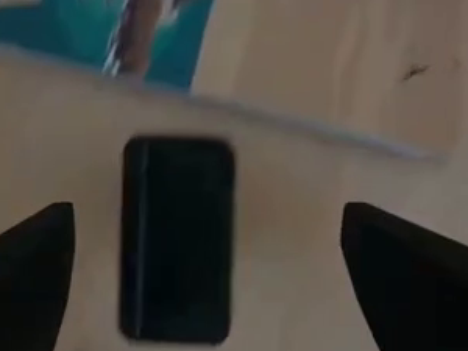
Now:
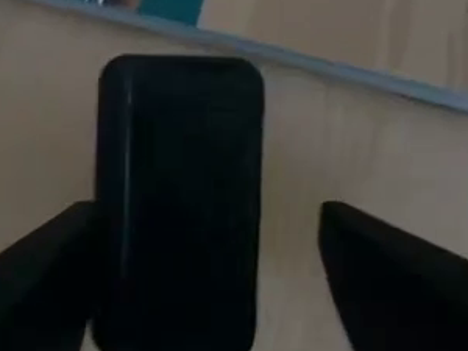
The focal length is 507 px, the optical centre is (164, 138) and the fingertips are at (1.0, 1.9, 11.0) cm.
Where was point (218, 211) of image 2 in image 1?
[206, 242]
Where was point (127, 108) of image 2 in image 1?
[143, 172]
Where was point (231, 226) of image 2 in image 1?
[215, 252]
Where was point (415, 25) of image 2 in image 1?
[360, 90]
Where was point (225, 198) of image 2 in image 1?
[211, 233]
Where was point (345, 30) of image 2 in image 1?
[306, 93]
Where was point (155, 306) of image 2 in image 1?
[162, 306]
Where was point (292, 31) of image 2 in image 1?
[266, 95]
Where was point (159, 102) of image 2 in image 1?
[166, 170]
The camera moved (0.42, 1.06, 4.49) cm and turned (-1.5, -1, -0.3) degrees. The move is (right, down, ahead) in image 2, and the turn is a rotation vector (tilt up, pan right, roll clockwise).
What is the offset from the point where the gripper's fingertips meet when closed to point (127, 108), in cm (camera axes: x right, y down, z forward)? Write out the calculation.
Match in image 1: (143, 172)
Lens distortion: small
Corrected for the turn = (143, 172) rotated by (1.5, 1, 0.3) degrees = (152, 159)
Parallax in y = 159 - 108 = 51 px
Pixels from centre = 159 - 138 = 21 px
Depth = (focal length × move down - pixels from centre × move ahead) / parallax = (507 × 1.06 - 21 × 4.49) / 51 = (537.42 - 94.29) / 51 = 443.13 / 51 = 8.7 cm
Right of the camera = (x - centre x) × depth / focal length = (127 - 164) × 8.7 / 507 = -0.6 cm
Down from the camera = (y - centre y) × depth / focal length = (108 - 138) × 8.7 / 507 = -0.5 cm
From the fingertips = (right, down, depth) - fingertips = (-0.6, -0.5, 8.7) - (1.0, 1.9, 11.0) = (-1.6, -2.4, -2.3) cm
Would the fingertips close on that exact spot? no
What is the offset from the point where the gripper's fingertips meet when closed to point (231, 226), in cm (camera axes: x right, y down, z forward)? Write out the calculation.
Match in image 1: (215, 252)
Lens distortion: small, but the shift is too small to rely on once the turn is undone
Estimated depth ≈ 9.3 cm
Right of the camera = (x - centre x) × depth / focal length = (231 - 164) × 9.3 / 507 = 1.2 cm
Down from the camera = (y - centre y) × depth / focal length = (226 - 138) × 9.3 / 507 = 1.6 cm
From the fingertips = (right, down, depth) - fingertips = (1.2, 1.6, 9.3) - (1.0, 1.9, 11.0) = (0.2, -0.3, -1.7) cm
Would the fingertips close on that exact spot? yes
